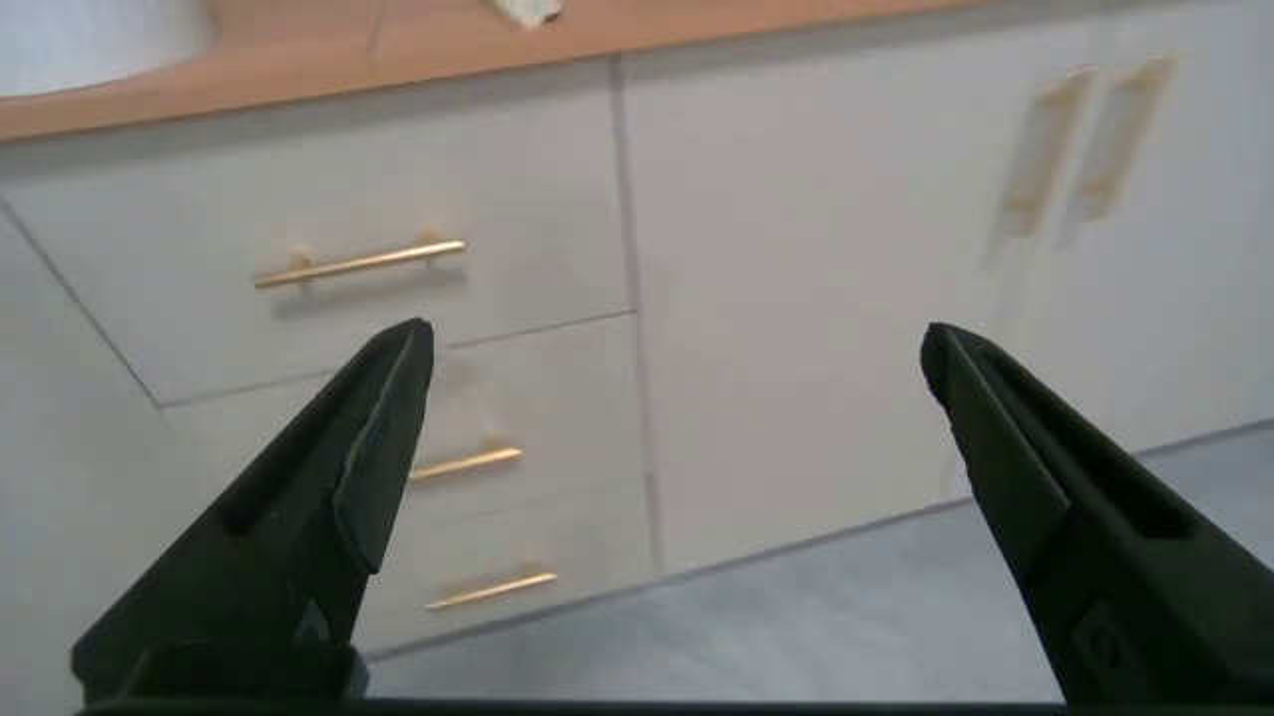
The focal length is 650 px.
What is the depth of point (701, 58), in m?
0.483
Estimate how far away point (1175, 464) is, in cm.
109.8
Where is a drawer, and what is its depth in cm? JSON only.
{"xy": [170, 209], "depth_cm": 44.4}
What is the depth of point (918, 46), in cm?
52.5
